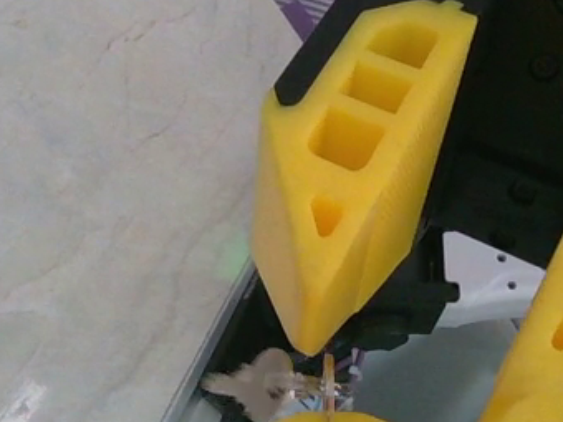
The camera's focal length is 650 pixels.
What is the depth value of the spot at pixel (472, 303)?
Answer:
39.9 centimetres.
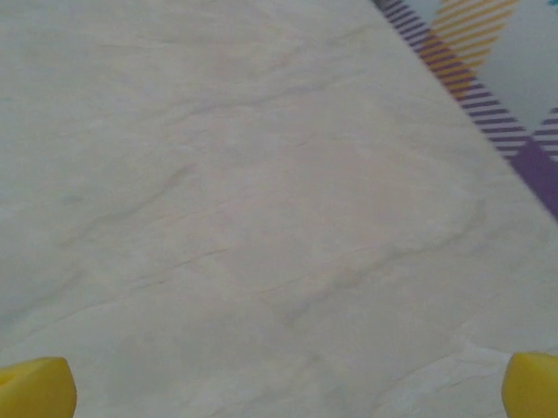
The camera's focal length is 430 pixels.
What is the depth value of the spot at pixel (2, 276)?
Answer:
23.0 centimetres.
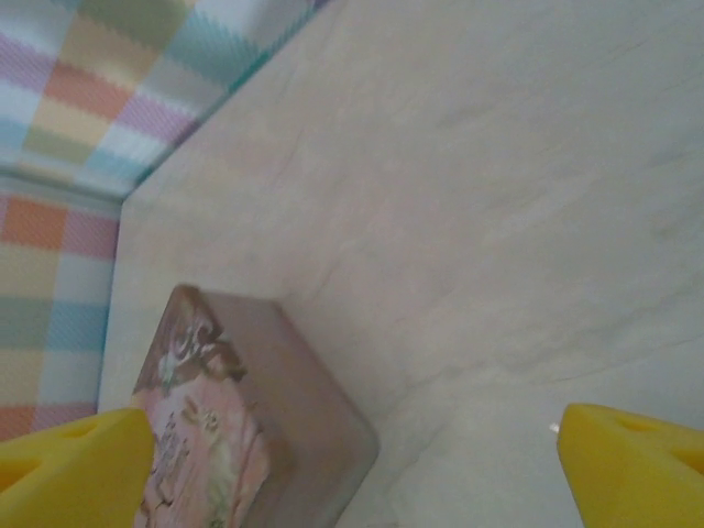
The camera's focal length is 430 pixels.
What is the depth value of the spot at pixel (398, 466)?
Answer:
25.6 centimetres.
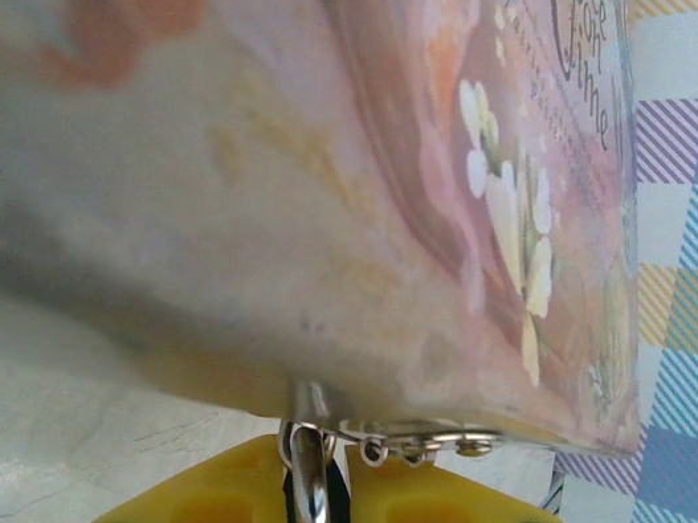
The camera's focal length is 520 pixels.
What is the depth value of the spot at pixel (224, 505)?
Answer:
6.8 centimetres.
